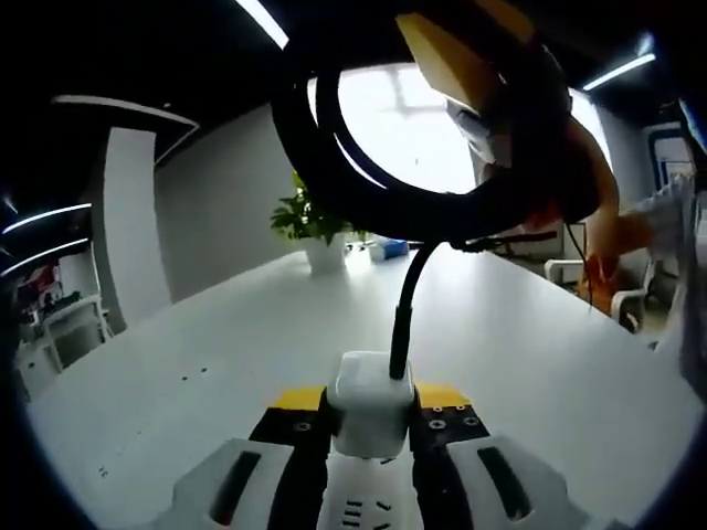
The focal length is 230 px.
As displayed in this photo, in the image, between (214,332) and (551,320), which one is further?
(214,332)

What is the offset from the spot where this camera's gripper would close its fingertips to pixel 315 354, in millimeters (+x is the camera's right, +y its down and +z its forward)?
(-61, 49, 164)

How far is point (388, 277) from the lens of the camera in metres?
0.619

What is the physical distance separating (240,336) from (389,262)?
0.574 meters

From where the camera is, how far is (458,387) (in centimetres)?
19.2

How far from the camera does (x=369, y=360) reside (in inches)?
4.18

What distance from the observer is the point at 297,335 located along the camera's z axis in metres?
0.353

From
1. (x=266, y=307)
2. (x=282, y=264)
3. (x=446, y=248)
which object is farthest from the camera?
(x=282, y=264)

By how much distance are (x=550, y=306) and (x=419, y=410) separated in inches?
13.99

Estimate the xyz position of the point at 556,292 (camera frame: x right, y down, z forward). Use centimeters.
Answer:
(36.6, 2.6, 33.5)

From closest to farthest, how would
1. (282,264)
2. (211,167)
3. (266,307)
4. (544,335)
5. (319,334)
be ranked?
(544,335)
(319,334)
(266,307)
(282,264)
(211,167)

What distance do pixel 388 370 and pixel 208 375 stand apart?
277 millimetres

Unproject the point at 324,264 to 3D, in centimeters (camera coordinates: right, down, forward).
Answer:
(-13.8, -4.8, 79.5)

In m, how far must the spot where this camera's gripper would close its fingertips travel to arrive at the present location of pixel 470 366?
0.155

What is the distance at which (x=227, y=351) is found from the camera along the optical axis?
0.310m

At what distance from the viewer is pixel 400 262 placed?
0.795 m

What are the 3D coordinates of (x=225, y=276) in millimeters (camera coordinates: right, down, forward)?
(-1516, -20, 2239)

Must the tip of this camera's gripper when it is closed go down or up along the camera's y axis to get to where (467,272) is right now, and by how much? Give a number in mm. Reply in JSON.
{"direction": "up", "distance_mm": 66}

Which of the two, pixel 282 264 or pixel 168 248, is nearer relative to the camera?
pixel 282 264

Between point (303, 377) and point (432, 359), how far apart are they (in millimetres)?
148

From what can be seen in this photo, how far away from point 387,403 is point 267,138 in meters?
2.614

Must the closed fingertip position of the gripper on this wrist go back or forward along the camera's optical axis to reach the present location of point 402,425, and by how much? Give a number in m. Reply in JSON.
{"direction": "back", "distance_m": 0.035}

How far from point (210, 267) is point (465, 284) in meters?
2.607

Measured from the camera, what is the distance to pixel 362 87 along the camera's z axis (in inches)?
70.27

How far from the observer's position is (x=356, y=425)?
88mm

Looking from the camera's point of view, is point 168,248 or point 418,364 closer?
point 418,364

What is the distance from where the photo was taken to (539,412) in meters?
0.130
